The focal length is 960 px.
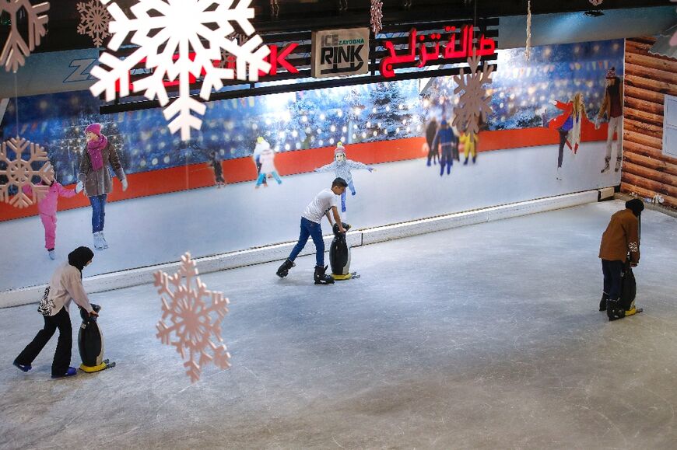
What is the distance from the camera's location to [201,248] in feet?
44.8

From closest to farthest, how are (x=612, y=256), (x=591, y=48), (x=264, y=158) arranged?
1. (x=612, y=256)
2. (x=264, y=158)
3. (x=591, y=48)

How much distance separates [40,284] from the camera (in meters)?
12.4

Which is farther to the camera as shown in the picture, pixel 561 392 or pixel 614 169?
pixel 614 169

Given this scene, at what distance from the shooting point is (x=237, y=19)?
13.5 ft

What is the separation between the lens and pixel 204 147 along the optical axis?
43.7ft

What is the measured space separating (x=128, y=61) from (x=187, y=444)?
5.32 metres

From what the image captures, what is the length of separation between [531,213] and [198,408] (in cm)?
886

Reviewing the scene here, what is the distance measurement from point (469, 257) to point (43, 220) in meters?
5.97

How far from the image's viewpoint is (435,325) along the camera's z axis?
11.2m

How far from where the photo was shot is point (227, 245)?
13.9 m

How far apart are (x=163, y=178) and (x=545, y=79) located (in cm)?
679

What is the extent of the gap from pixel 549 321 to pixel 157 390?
4588mm

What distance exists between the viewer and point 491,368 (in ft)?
32.6

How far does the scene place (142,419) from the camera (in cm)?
908

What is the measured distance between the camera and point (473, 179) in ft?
52.2

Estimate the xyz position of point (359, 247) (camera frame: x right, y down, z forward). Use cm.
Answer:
(33, 35, 1477)

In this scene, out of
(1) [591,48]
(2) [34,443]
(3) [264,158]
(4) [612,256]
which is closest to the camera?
(2) [34,443]

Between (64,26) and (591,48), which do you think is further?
(591,48)

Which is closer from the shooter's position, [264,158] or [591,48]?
[264,158]

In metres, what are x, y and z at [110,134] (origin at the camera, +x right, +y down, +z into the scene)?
(-2.96, -1.17, 12.50)

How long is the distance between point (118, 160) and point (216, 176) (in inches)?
57.8

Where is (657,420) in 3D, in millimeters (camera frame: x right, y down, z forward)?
(2931, 1792, 8828)
